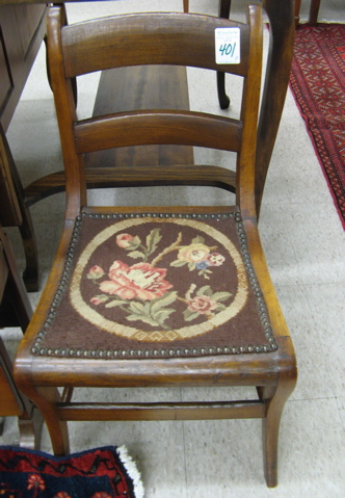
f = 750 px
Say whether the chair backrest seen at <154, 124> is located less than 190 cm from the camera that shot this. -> Yes.
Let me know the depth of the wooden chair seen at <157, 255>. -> 145.2 cm.
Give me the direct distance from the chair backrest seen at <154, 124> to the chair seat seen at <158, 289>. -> 33.9 cm.
